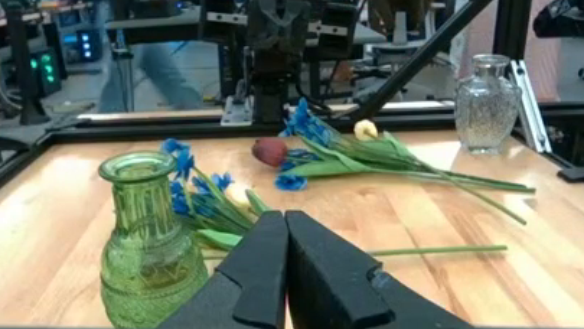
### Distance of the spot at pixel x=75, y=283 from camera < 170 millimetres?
no

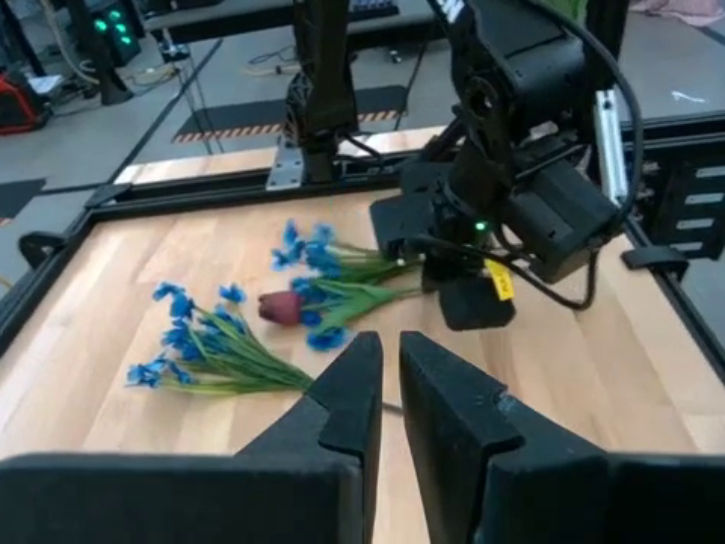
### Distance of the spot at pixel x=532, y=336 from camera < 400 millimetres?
no

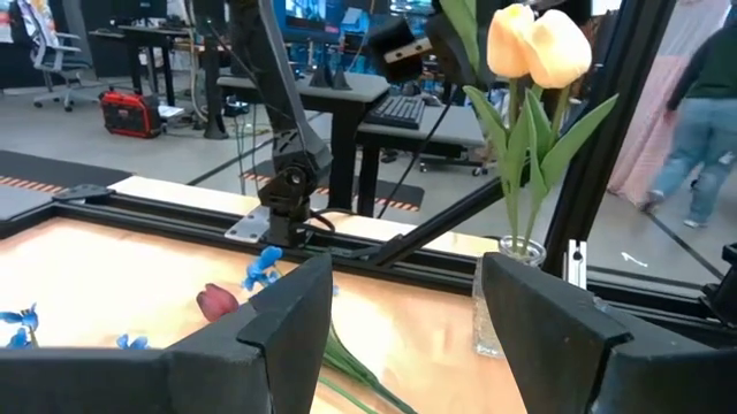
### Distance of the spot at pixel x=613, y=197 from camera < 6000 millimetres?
yes

